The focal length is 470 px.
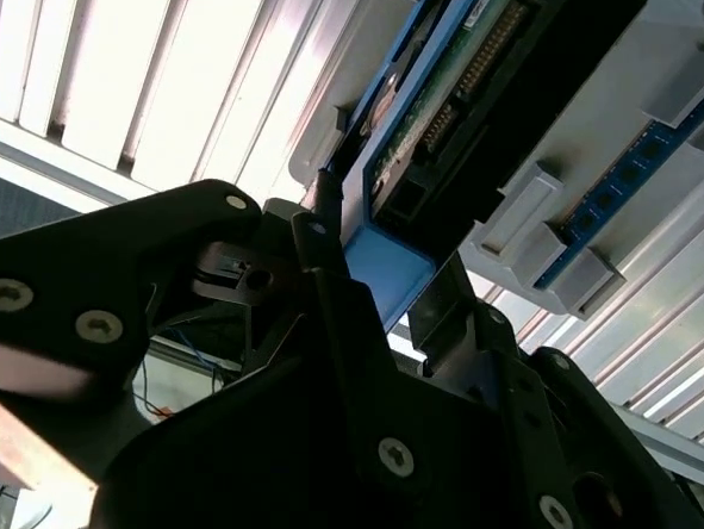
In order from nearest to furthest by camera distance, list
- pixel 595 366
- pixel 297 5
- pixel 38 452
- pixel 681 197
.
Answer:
pixel 38 452 → pixel 297 5 → pixel 681 197 → pixel 595 366

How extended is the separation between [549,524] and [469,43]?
93mm

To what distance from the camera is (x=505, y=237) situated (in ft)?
0.896

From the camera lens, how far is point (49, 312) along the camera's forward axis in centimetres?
6.4

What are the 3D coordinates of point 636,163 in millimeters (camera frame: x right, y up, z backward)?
(147, 52, -243)

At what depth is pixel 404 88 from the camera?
5.28 inches

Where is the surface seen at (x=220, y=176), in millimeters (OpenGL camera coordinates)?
(-76, 51, -271)

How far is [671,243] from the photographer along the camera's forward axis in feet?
0.959

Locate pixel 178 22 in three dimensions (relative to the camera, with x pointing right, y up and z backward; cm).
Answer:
(-8.6, 11.9, -22.8)

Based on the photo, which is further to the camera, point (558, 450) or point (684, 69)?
point (684, 69)

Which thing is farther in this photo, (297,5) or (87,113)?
(87,113)

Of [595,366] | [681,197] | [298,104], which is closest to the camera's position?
[298,104]

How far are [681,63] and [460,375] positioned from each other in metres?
0.226

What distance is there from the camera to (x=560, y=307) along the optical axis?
310 mm

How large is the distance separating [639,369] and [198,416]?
0.372 m

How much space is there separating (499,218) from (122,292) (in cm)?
23.1

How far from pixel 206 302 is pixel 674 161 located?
0.268 metres

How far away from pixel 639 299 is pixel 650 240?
0.046 metres

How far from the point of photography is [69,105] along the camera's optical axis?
249 mm

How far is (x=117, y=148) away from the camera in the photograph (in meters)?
0.261

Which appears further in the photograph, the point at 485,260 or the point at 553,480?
the point at 485,260

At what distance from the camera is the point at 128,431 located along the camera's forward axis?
64 millimetres

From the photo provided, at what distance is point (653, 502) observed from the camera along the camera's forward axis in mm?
83
